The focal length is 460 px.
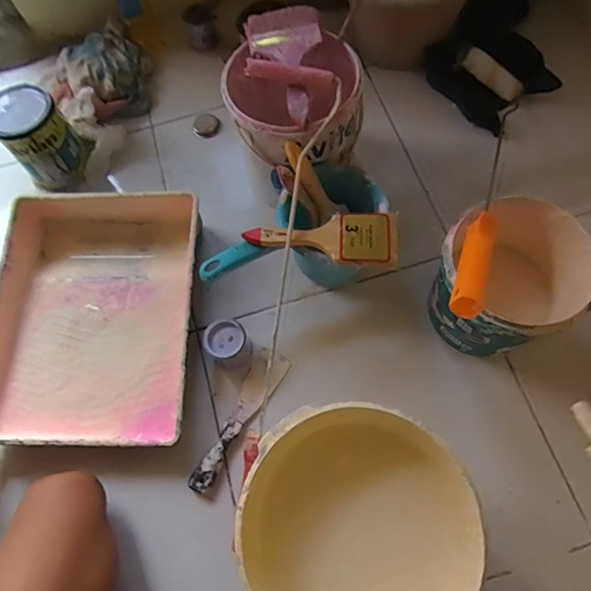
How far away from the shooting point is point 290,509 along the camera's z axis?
0.469 m

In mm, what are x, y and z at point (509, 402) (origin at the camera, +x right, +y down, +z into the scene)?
(288, 144, 617)

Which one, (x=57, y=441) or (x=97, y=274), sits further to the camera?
(x=97, y=274)

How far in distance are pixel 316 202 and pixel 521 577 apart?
1.729ft

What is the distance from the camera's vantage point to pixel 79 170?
2.613 feet

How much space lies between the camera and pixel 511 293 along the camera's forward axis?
61.5cm

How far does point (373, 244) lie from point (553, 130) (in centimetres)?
43.2

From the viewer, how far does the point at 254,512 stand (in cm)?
47.5

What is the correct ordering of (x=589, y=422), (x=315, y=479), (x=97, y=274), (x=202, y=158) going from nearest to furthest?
(x=589, y=422), (x=315, y=479), (x=97, y=274), (x=202, y=158)

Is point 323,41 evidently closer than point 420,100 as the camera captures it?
Yes

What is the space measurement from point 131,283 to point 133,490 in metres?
0.290

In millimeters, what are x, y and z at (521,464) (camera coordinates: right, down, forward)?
(289, 216, 588)

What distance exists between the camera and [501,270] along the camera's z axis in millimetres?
620

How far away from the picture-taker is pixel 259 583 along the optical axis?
0.452 m

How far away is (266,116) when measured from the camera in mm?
742

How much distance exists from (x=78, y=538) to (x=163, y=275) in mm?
359

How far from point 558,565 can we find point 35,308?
30.76 inches

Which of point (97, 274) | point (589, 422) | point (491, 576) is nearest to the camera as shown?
point (589, 422)

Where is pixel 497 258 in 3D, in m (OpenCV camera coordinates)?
(0.274, -0.051, 0.623)

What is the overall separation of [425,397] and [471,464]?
10.1cm

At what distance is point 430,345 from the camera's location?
667mm

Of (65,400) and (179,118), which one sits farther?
(179,118)

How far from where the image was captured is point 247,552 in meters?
0.468
